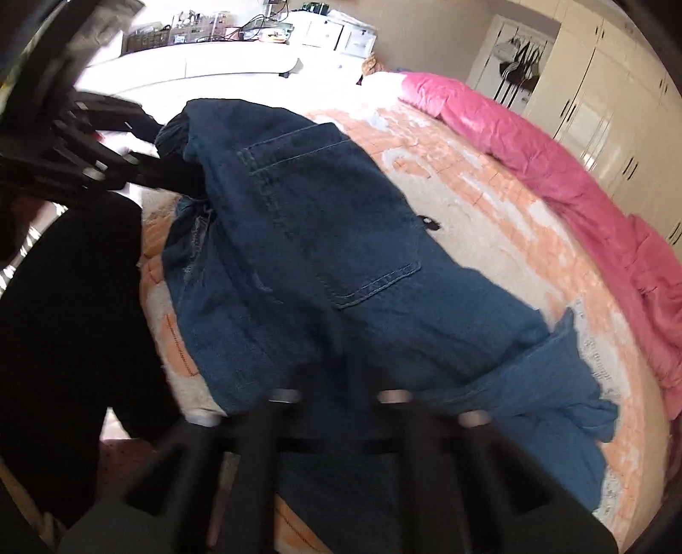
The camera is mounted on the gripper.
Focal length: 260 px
> Estimate depth: point (330, 320). Reply in plain English.
Roughly 11.7 centimetres.
> Could you work out the distance between point (351, 69) and point (336, 233)? Reply in plain English.
Just about 171.3 centimetres.
> Say how far point (211, 229) is from point (439, 79). Reply in plain English.
They're about 100.7 centimetres apart.
> Judging from the image, how far is point (206, 318) from point (276, 248)? Reply in plain English.
Around 4.9 centimetres.
